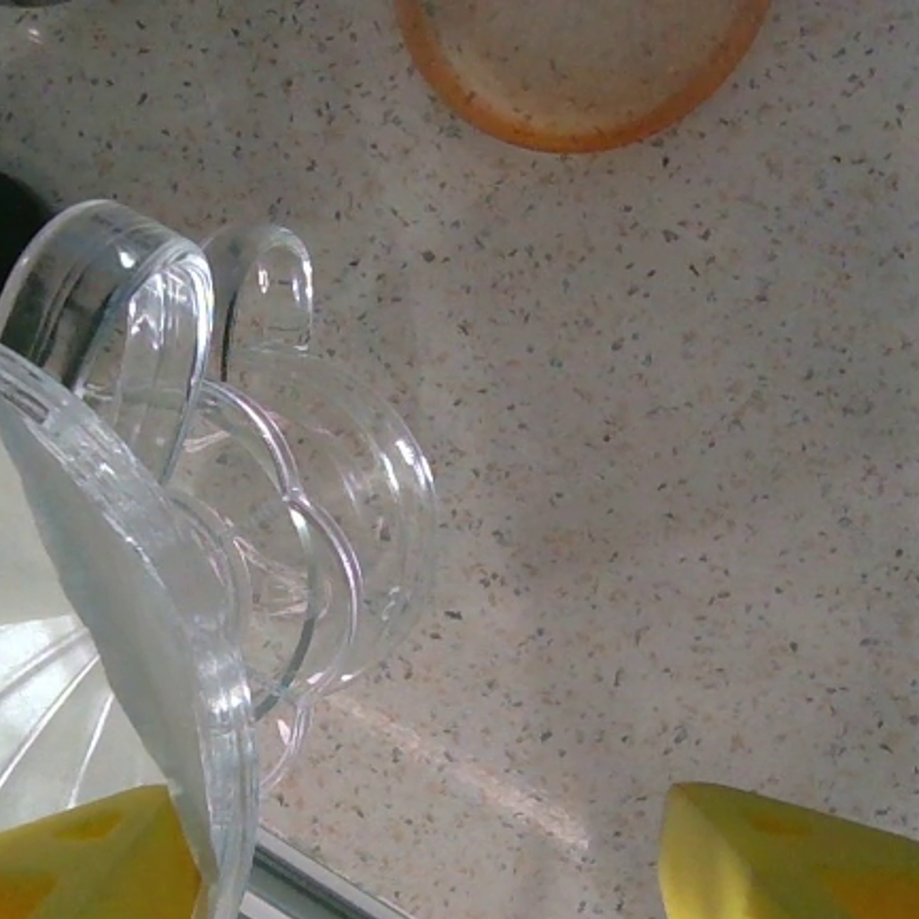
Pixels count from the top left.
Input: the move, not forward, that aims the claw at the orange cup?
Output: Getting the TCP in line with the orange cup takes 1.8 inches to the right and 3.3 inches up.
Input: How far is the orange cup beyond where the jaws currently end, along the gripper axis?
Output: The along-axis distance from the fingertips to the orange cup works out to 8.1 inches.
